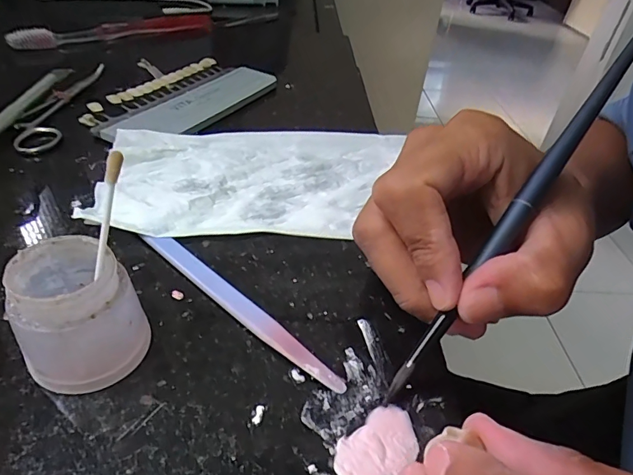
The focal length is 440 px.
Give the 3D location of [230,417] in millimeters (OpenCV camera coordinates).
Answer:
(-28, 59, 140)

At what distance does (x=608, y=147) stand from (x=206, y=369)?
0.351m

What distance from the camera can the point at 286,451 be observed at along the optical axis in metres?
0.133

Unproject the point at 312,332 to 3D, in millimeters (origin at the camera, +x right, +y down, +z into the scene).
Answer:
(-2, 38, 171)

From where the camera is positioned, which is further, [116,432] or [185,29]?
[185,29]

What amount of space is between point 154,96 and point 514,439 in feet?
1.003

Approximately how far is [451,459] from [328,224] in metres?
0.139

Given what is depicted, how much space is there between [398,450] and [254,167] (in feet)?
0.573

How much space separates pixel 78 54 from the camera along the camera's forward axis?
0.415m

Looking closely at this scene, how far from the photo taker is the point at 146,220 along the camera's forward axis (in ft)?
0.668

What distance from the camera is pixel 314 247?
0.210m

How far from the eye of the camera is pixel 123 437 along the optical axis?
0.132 metres

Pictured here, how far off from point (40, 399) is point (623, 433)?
11.92 inches

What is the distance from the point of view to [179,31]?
0.468m

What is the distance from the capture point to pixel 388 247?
157mm

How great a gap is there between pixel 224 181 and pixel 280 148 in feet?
0.170

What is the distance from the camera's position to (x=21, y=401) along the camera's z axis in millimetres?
138

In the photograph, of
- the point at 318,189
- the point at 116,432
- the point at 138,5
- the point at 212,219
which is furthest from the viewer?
the point at 138,5

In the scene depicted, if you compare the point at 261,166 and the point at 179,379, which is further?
the point at 261,166

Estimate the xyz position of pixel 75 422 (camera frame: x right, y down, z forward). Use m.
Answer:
(-0.076, 0.059, 0.134)

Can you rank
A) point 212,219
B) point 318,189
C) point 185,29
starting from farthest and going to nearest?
point 185,29 → point 318,189 → point 212,219

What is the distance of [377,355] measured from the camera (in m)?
0.164

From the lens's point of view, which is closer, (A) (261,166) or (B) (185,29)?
(A) (261,166)
